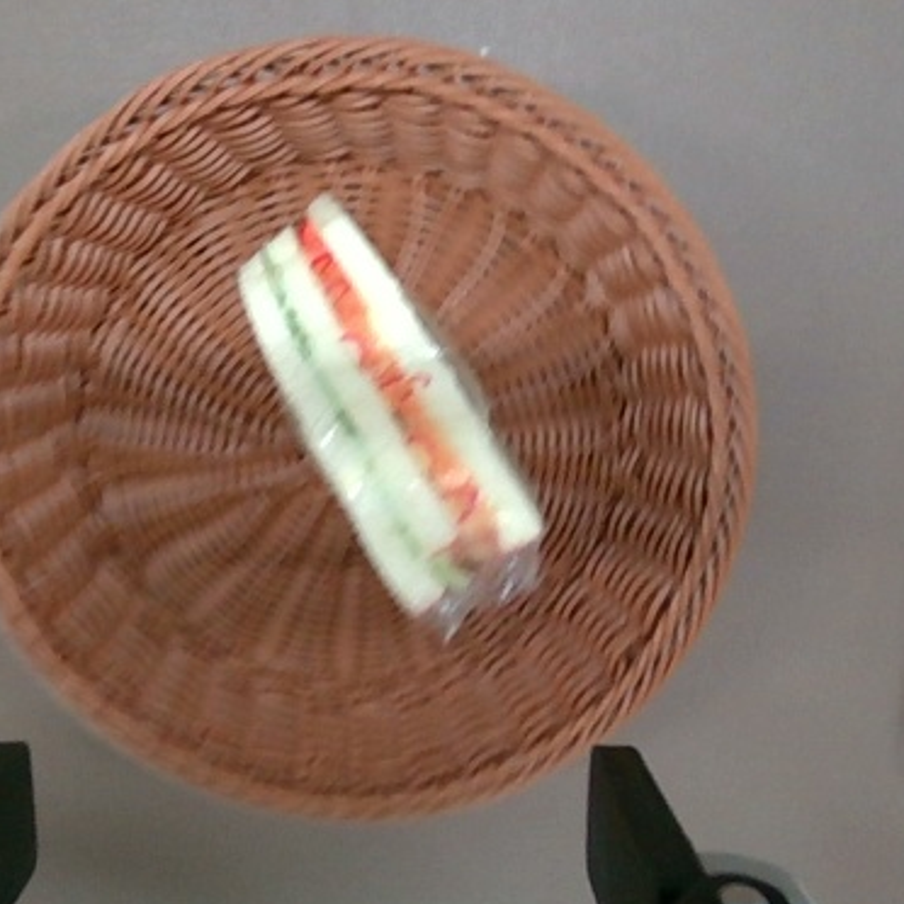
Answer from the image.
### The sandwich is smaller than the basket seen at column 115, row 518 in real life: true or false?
true

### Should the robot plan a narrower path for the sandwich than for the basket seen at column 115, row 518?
yes

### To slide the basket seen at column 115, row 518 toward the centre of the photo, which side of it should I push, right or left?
left

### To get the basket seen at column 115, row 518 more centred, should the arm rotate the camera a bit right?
no

